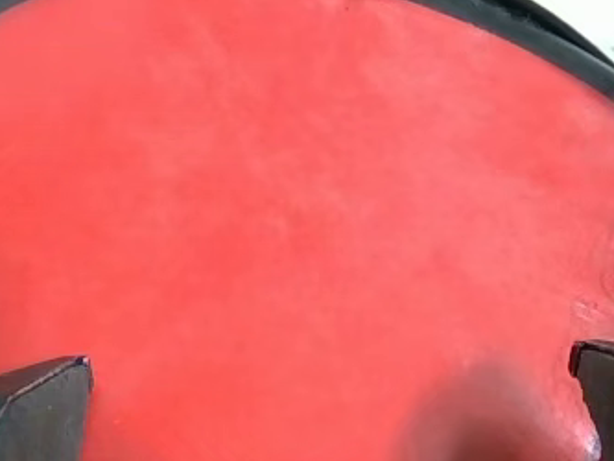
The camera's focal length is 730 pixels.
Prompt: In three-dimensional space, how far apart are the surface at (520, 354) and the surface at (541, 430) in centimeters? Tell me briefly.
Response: approx 1.3 centimetres

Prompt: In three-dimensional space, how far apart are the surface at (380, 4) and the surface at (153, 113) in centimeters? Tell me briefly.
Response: approx 6.1 centimetres

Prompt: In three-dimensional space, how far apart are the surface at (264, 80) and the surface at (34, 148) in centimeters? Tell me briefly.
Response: approx 4.7 centimetres

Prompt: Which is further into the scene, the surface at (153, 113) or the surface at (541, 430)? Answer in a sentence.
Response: It's the surface at (153, 113).

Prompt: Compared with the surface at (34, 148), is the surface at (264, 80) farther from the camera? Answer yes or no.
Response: Yes

